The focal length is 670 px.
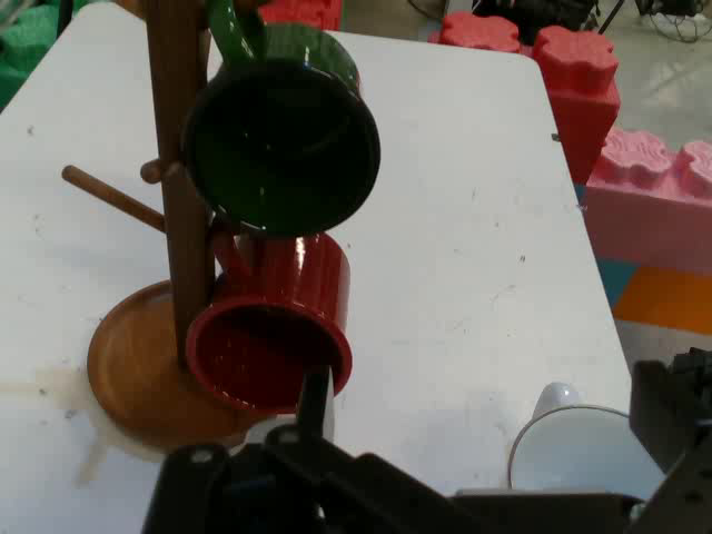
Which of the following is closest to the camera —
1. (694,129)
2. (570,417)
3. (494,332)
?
(570,417)

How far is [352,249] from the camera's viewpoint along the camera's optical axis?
0.604m

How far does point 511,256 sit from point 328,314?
0.942 ft

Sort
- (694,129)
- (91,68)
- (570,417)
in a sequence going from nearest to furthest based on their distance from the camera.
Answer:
(570,417) < (91,68) < (694,129)

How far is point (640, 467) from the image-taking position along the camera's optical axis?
0.386 meters

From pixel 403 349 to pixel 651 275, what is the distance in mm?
886

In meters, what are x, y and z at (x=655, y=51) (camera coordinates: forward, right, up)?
(2.264, 0.996, 0.716)

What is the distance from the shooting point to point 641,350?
50.91 inches

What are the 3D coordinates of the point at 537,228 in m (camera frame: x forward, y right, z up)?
(0.652, 0.175, 0.036)

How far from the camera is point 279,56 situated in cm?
28.3

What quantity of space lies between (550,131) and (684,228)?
1.745 feet

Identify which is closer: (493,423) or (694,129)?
(493,423)

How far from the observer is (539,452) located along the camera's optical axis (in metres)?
0.385

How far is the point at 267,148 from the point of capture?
378 mm

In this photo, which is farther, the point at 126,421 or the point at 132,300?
the point at 132,300

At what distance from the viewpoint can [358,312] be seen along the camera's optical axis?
55.2 cm

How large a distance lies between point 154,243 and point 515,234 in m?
0.332

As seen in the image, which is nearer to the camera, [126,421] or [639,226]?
[126,421]

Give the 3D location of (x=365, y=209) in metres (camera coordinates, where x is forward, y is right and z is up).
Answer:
(0.646, 0.008, 0.055)

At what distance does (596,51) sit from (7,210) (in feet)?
2.769

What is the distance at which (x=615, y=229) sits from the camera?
118.8 cm

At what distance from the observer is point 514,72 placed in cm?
86.9

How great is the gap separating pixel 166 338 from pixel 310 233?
212mm
